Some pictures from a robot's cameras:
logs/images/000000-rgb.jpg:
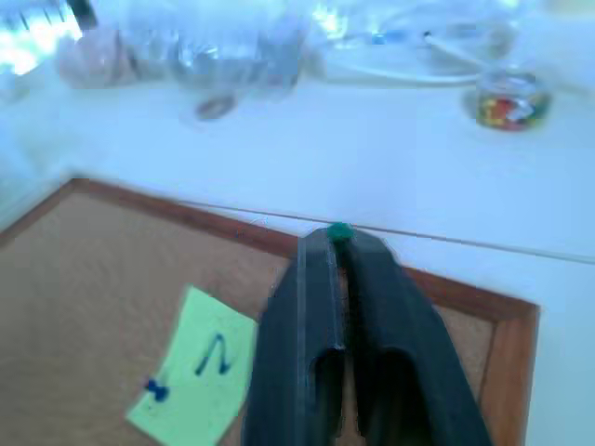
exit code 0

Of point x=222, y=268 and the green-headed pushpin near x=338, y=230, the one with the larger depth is point x=222, y=268.
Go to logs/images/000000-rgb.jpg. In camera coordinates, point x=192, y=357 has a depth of 18.7 centimetres.
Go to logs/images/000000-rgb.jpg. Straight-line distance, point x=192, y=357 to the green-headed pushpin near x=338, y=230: 13.0 centimetres.
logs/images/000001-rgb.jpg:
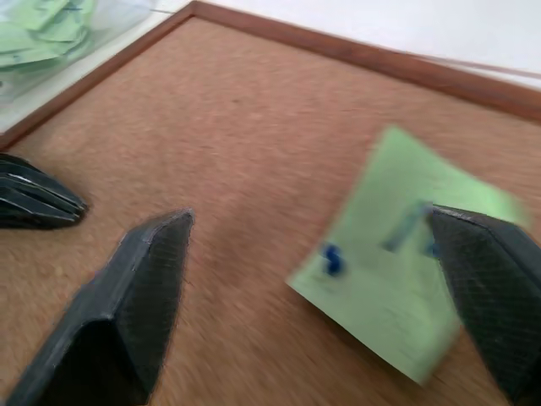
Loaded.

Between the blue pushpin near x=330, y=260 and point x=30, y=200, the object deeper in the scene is point x=30, y=200.
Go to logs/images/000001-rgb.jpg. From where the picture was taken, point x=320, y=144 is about 15.8 centimetres away.
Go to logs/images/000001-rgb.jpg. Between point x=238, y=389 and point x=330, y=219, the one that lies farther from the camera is point x=330, y=219.
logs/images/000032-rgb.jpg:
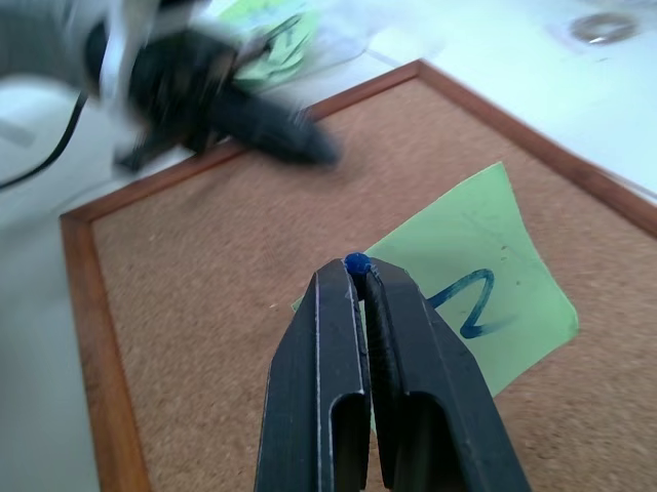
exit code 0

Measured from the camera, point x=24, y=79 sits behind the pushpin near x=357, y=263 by 13.7 centimetres.
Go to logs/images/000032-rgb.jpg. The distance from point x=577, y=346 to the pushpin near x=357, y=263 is 13.4 centimetres.
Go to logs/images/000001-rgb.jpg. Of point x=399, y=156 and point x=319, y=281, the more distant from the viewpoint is point x=399, y=156.
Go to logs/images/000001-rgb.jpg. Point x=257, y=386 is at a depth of 10.4 centimetres.
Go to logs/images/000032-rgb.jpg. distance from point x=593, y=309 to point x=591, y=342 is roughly 1.7 centimetres
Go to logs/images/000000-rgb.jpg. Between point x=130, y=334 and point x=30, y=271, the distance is 11.0 centimetres.
